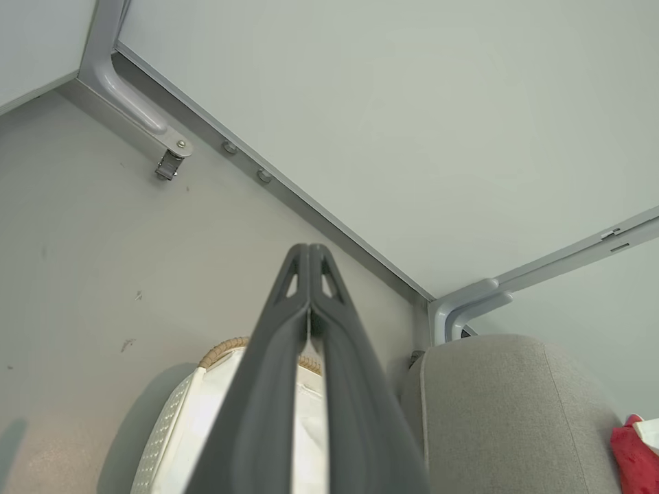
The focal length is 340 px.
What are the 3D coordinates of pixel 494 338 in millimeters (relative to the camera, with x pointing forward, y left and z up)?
(631, -296, -164)

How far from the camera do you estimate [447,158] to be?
63.8 cm

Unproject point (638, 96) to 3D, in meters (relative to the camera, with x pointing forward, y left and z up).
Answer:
(0.512, -0.463, 0.225)

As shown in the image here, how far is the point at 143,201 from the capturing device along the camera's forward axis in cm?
54.5

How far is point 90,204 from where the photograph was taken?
48.1cm

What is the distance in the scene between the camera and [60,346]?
38.3cm

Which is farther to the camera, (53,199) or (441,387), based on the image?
(441,387)

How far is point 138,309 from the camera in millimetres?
466

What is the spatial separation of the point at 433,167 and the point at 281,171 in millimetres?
304

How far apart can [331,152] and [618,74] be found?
451 millimetres

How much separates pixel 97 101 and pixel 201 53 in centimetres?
21.2

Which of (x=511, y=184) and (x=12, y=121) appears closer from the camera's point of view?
(x=12, y=121)

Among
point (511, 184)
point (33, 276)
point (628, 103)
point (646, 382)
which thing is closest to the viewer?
point (33, 276)

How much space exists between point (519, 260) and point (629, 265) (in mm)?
221

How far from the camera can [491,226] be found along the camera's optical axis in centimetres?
73.4

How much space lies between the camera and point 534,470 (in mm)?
458

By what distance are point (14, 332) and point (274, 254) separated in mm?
438

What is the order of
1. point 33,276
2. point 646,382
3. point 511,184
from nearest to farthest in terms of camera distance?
point 33,276
point 511,184
point 646,382

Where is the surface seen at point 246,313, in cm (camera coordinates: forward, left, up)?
(59.0, 14.6, -11.8)

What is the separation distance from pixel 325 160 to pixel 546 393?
0.534 m

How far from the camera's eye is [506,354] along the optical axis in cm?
58.6

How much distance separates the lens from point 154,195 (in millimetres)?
565
